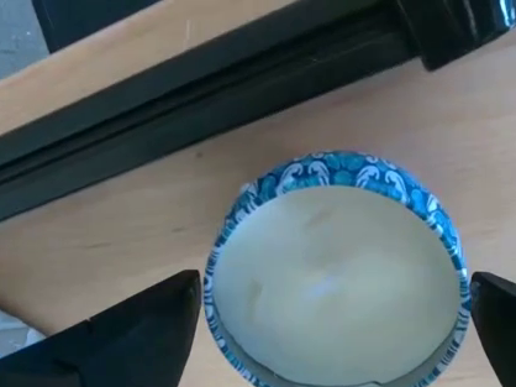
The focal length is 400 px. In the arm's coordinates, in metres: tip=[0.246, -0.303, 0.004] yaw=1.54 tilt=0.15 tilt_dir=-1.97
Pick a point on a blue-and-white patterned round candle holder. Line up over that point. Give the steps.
Blue-and-white patterned round candle holder: pixel (333, 283)
Spot straight below the gripper: (340, 289)
Error right in the image ≈ -0.001 m
Error up in the image ≈ 0.008 m
Image right, in the arm's axes = (cos(yaw), sin(yaw)) = (cos(1.54), sin(1.54)) = (0.031, 1.000)
Image up, in the arm's axes = (-sin(yaw), cos(yaw)) = (-1.000, 0.031)
Move = error right × image right + error up × image up = -0.001 × (0.031, 1.000) + 0.008 × (-1.000, 0.031) = (-0.008, -0.001) m
Target = tip + move = (0.246, -0.303) + (-0.008, -0.001) = (0.238, -0.304) m
Length of the move = √((-0.008)² + (-0.001)²) = 0.008 m
Lined up before the move (within 0.02 m)? 0.008 < 0.02, so yes
